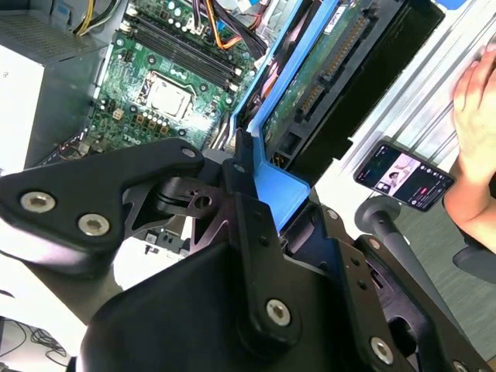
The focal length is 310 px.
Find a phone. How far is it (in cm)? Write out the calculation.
Pixel: (393, 172)
Edge pixels: (394, 198), (415, 157)
Size in the image = √((415 - 394)² + (198 - 157)²) = 46 px
Physical size ≈ 7.8 cm
Distance from the camera = focal length · physical size / size in the image = 310 · 7.8 / 46 = 52.6 cm
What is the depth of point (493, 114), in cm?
40.0
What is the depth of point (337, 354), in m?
0.070
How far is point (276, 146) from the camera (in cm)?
13.0
